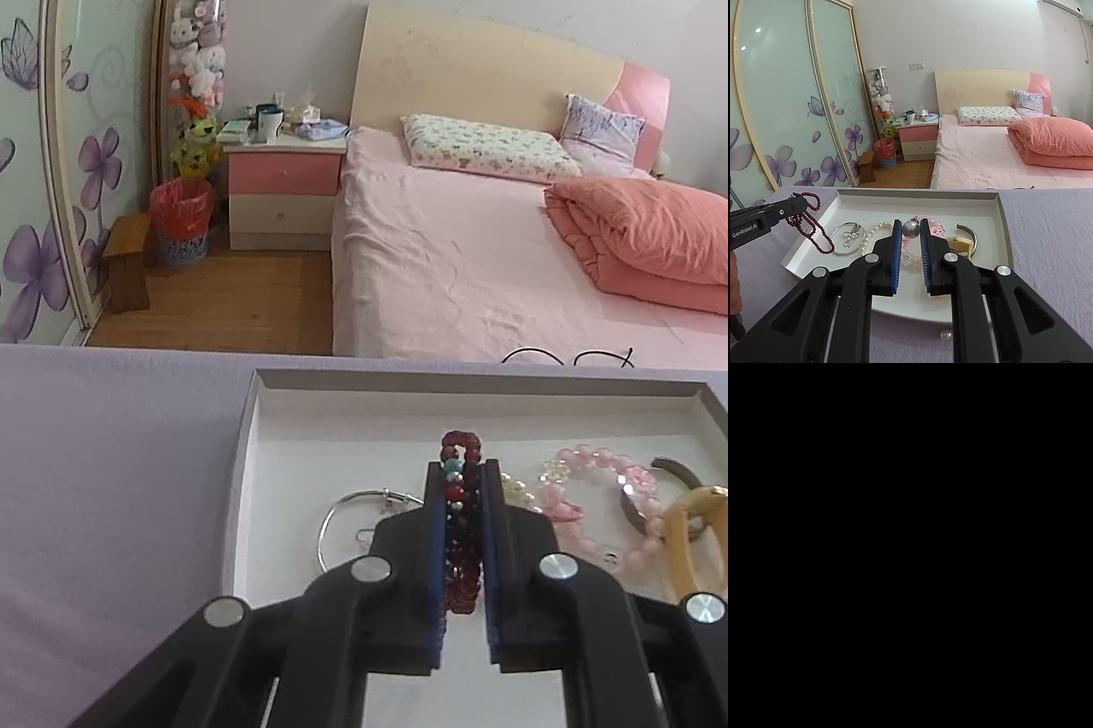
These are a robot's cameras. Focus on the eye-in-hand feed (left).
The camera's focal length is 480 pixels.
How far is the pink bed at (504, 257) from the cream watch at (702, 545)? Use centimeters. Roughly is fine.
100cm.

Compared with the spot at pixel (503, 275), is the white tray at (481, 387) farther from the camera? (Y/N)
N.

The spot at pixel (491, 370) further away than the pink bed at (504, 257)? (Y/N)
N.

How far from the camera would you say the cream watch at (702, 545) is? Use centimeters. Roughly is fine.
22cm.

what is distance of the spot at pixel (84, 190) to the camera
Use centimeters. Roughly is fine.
130cm.

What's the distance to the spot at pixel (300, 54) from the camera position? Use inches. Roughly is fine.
66in.

